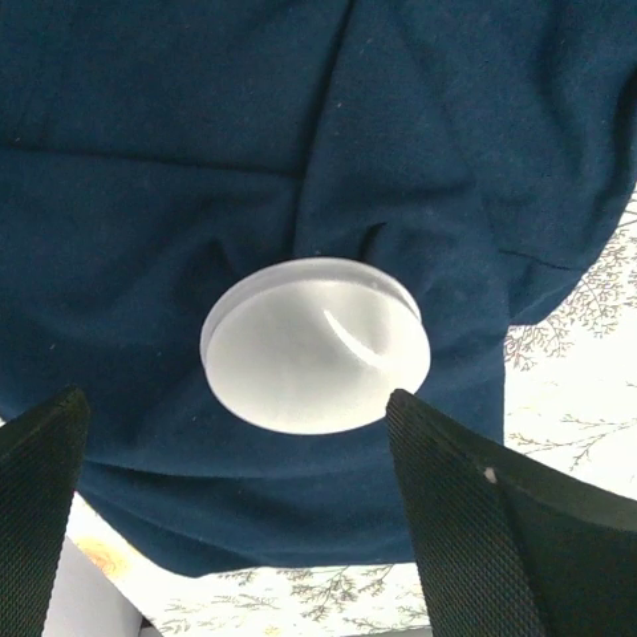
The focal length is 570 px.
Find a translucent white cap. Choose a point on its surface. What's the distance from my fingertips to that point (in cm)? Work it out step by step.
Where the fingertips would meet: at (238, 396), depth ≈ 14.9 cm
Translucent white cap: at (312, 332), depth ≈ 15.1 cm
Ahead = object depth - fingertip depth = 15.1 - 14.9 = 0.2 cm
Right of the fingertips ≈ 1.9 cm
Down from the fingertips ≈ -1.7 cm
Distance = √(ahead² + right² + down²) = √(0.2² + 1.9² + (-1.7)²) = 2.6 cm
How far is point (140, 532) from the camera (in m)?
0.249
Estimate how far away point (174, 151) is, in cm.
14.9
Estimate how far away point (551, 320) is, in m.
0.192
